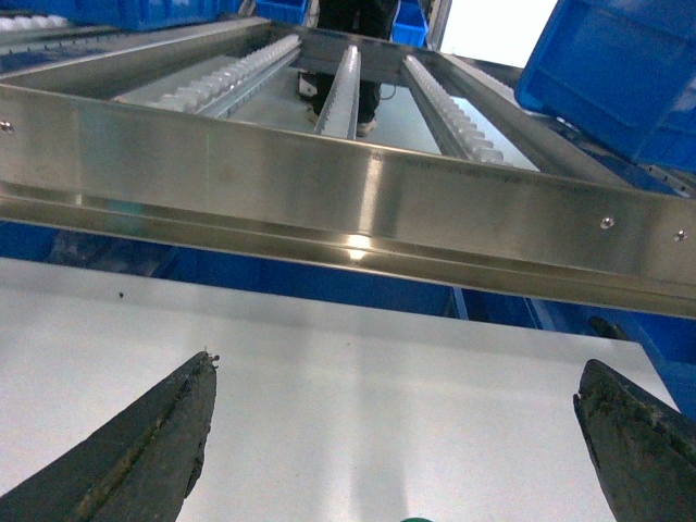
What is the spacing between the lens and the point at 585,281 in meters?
0.358

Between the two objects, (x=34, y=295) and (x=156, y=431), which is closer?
(x=156, y=431)

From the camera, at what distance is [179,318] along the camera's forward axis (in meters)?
0.373

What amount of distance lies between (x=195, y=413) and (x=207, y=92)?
44.7 cm

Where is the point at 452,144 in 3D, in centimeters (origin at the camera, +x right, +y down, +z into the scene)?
(11.6, -14.8, 51.7)

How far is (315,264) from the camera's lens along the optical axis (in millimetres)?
321

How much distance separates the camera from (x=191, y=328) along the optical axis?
366mm

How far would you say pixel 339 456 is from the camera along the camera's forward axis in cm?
30.3

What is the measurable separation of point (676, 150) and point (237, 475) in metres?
0.445

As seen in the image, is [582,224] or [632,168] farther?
[632,168]

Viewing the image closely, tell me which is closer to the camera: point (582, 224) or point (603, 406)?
point (603, 406)

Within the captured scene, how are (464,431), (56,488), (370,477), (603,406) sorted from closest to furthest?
(56,488), (603,406), (370,477), (464,431)

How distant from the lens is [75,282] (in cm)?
38.3

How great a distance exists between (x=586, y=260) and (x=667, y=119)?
144 millimetres

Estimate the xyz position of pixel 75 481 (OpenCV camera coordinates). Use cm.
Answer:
(-4.0, 3.0, 6.1)

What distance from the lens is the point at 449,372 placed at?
1.239 feet

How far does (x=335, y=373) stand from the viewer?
35.6 cm

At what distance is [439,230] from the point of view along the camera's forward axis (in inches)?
12.32

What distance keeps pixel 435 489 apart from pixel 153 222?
27.8 centimetres

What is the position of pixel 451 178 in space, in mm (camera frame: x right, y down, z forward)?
(65, -60, 292)

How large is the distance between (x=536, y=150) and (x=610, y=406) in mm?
468

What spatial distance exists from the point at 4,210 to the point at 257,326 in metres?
0.203

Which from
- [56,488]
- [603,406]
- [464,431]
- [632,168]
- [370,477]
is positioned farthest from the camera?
[632,168]
